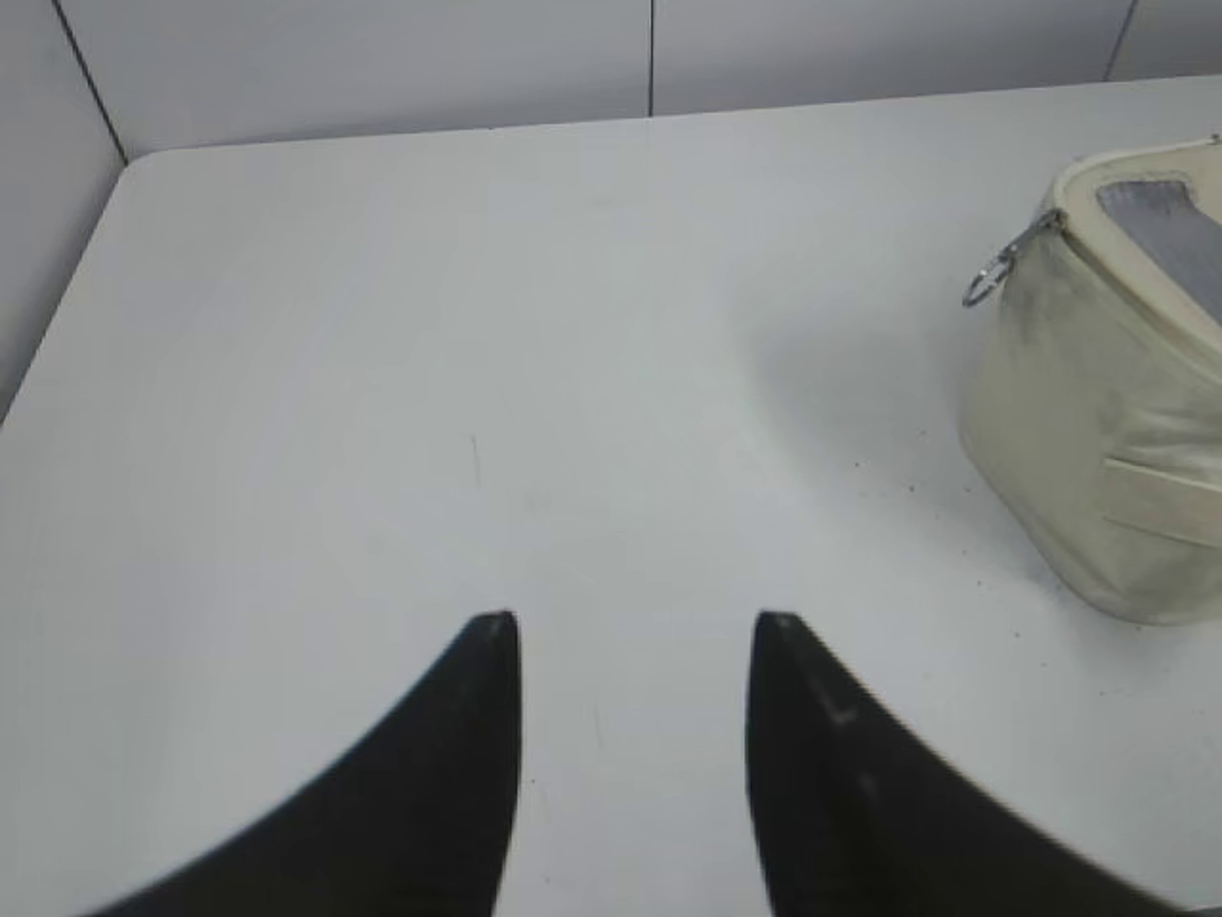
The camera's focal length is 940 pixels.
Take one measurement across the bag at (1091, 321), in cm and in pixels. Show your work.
Physical size ≈ 18.7 cm
Edges: (1091, 157), (1091, 604)
Apparent size = 604 - 157 = 447 px
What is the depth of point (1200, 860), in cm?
33.6
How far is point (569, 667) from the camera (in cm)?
38.9
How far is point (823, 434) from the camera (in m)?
0.477
